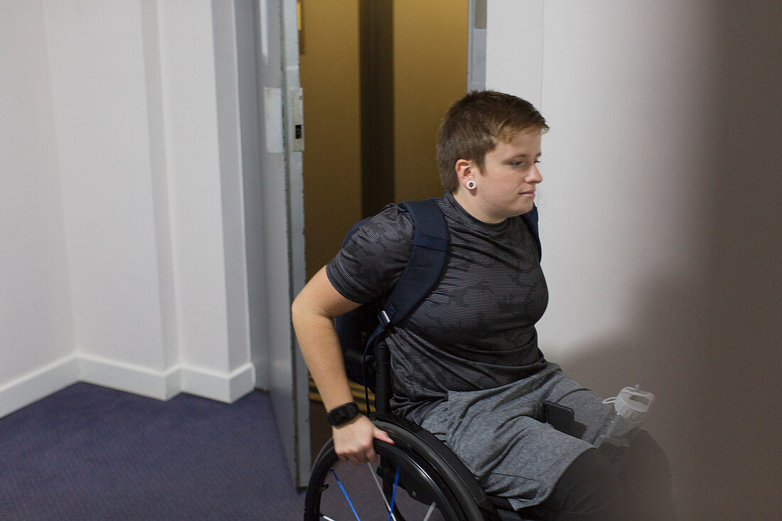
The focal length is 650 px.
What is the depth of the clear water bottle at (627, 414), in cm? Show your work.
Edges: (601, 436), (652, 404)
Physical size ≈ 11.2 cm
Apparent size = sqrt((652 - 601)^2 + (436 - 404)^2) = 60 px
Distance from the camera = focal length * physical size / apparent size = 650 * 11.2 / 60 = 121.3 cm
